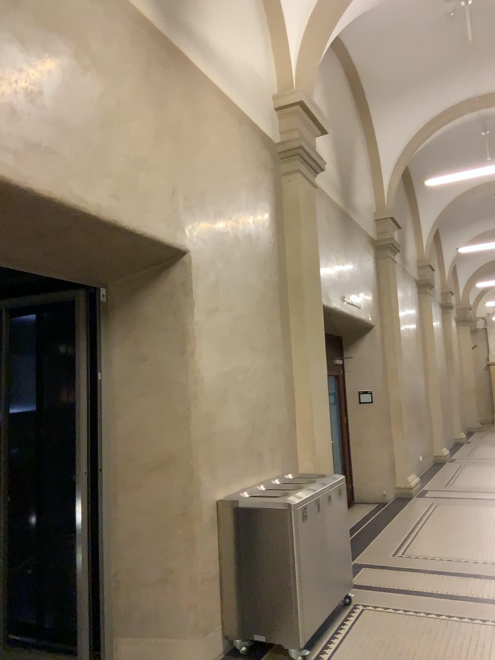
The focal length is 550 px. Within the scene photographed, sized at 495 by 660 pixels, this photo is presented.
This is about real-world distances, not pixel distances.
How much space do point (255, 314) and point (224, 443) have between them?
4.05 ft

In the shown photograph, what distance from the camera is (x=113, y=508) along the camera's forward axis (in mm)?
3674

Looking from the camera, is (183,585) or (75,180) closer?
(75,180)

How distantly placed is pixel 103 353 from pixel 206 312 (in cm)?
78

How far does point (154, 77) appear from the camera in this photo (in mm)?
3662

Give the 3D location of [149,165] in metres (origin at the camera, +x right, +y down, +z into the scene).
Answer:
(-0.62, -1.01, 3.51)

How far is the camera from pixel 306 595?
3641mm

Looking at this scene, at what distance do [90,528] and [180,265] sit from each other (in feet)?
6.12

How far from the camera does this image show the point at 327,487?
4316 mm

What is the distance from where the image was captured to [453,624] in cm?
395

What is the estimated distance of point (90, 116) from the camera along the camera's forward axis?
3.03 metres

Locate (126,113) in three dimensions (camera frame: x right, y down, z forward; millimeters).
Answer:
(-732, -1277, 3338)

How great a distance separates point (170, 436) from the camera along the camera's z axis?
3662 mm

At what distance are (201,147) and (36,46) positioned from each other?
162cm

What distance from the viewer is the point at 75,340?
3.90m

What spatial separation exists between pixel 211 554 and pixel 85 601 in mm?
863

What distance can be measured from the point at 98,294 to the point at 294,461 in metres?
2.36

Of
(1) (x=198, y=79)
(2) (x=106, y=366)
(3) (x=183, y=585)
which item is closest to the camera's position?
(3) (x=183, y=585)

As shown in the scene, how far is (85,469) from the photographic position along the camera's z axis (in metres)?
3.70

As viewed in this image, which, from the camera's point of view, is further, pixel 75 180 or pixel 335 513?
pixel 335 513

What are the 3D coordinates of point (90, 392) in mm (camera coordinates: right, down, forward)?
(-1079, 477, 3783)

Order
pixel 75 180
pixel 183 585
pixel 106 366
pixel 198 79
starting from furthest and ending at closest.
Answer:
pixel 198 79, pixel 106 366, pixel 183 585, pixel 75 180

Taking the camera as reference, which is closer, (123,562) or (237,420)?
(123,562)
